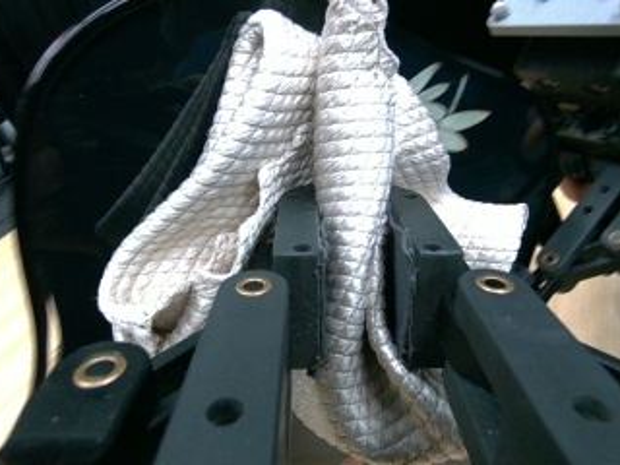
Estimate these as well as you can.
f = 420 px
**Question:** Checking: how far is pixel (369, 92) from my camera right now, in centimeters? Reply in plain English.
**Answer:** Pixel (369, 92) appears at a camera distance of 8.9 cm.

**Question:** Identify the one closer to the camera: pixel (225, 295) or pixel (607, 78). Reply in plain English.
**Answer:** Looking at pixel (225, 295) and pixel (607, 78), what sits nearer the lens is pixel (225, 295).

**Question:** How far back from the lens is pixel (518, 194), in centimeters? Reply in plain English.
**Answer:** From where the picture was taken, pixel (518, 194) is about 18.3 cm away.

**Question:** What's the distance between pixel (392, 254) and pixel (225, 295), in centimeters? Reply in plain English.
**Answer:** The actual distance between pixel (392, 254) and pixel (225, 295) is close to 3.9 cm.

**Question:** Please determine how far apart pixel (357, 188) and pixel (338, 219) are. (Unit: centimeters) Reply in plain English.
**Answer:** The distance separating pixel (357, 188) and pixel (338, 219) is roughly 0.8 cm.

